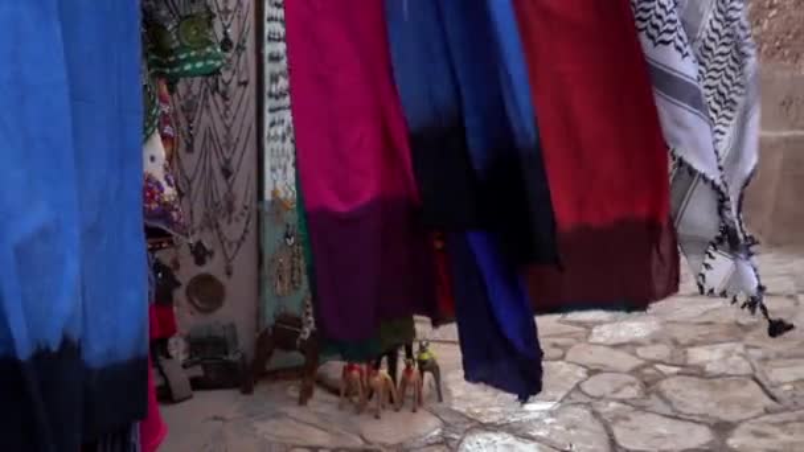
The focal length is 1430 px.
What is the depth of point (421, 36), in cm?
388.7
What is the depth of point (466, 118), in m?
3.853
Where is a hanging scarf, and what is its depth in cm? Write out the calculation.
Position in the image: (493, 319)
Edges: (466, 234), (520, 399)
Size in the image = √((520 − 466)² + (399 − 234)²) = 174 px
Physical size ≈ 48.0 cm
Distance from the camera = focal length × physical size ÷ size in the image = 1430 × 48.0 ÷ 174 = 394.5 cm
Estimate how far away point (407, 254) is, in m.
4.057
